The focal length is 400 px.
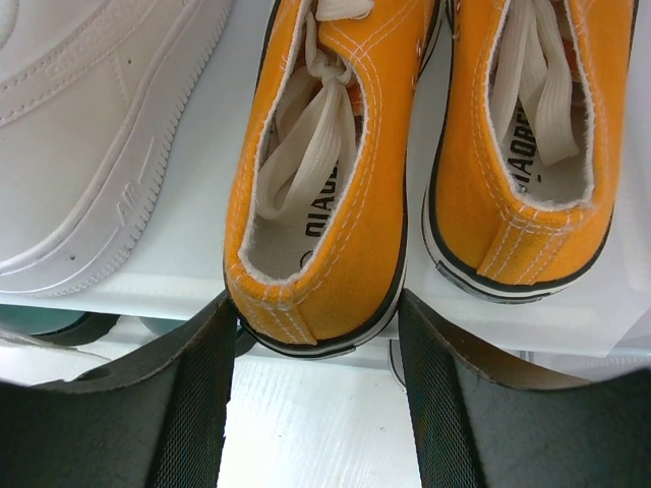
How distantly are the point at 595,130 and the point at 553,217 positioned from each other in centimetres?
3.4

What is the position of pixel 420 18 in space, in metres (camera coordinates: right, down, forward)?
(0.035, -0.083, 0.144)

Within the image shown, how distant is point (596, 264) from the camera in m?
0.155

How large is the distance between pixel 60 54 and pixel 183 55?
0.077 metres

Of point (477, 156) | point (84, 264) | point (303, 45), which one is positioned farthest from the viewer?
point (84, 264)

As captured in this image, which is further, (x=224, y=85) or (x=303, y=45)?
(x=224, y=85)

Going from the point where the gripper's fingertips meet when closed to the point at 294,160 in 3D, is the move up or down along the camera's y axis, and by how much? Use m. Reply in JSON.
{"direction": "up", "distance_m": 0.048}

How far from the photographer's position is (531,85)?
133 mm

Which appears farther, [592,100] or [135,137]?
[135,137]

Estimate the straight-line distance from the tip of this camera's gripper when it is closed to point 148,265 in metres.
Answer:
0.078

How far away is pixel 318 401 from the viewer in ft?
0.941

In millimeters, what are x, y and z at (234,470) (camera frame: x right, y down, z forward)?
(-62, 156, 273)

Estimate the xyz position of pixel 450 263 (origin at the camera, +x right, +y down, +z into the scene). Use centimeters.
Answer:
(4.5, 0.7, 14.1)

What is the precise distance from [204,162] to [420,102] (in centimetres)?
10.7

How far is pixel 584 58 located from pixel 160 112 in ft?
0.542

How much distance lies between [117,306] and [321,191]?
0.103 metres

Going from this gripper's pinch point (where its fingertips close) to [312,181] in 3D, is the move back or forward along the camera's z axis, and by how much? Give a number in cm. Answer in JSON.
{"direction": "back", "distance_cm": 2.2}

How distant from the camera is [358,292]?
4.54 inches

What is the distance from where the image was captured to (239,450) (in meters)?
0.278

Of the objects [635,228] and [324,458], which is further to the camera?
[324,458]

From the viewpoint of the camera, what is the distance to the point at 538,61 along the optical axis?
0.437 feet

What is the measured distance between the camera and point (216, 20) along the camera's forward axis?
8.39 inches

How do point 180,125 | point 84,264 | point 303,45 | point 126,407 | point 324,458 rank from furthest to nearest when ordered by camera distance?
point 324,458 > point 180,125 > point 84,264 > point 303,45 > point 126,407

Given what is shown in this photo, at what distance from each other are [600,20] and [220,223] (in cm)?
15.5

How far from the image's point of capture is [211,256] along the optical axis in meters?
0.170

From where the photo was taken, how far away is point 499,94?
0.129 metres

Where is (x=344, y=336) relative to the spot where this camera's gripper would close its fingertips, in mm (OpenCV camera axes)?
(8, 7, -26)
